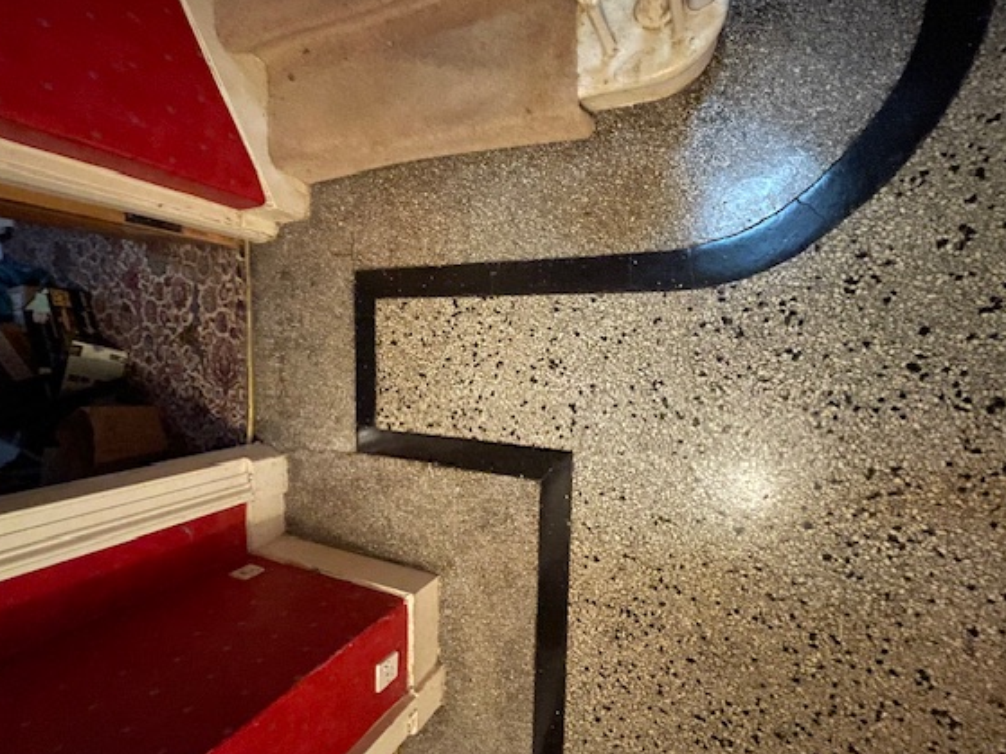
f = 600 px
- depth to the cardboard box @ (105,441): 201 centimeters
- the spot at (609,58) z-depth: 138 centimeters
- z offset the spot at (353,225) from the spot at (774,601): 40 centimeters
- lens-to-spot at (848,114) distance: 134 centimeters
